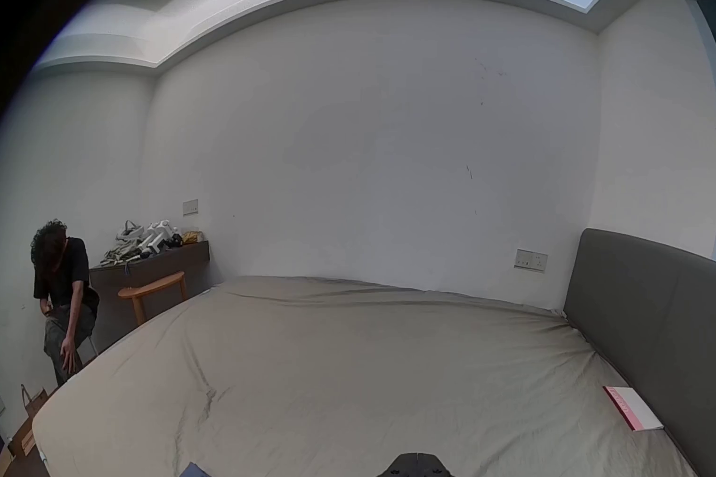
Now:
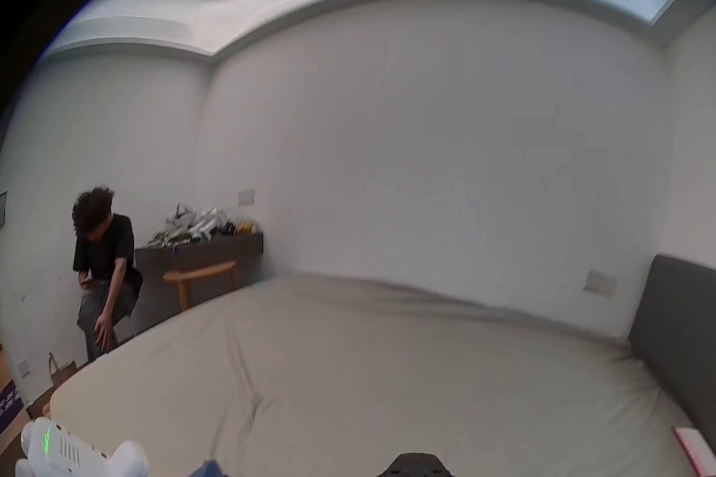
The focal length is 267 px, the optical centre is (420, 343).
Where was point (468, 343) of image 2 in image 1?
[400, 325]
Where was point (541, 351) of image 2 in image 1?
[471, 327]
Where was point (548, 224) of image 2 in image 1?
[475, 208]
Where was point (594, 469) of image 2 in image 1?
[514, 426]
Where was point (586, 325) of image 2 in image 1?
[520, 300]
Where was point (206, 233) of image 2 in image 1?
[154, 247]
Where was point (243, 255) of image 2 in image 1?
[190, 265]
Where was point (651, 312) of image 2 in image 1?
[582, 282]
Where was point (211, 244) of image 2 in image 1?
[160, 257]
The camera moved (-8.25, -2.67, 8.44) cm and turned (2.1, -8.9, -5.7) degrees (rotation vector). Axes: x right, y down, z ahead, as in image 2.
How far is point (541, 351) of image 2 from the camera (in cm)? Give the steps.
Same point in image 1: (471, 327)
Lens distortion: too large to triangulate
Estimated depth ≈ 92.5 cm
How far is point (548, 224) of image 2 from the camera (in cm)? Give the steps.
Same point in image 1: (475, 208)
Lens distortion: too large to triangulate
Estimated depth ≈ 109.3 cm
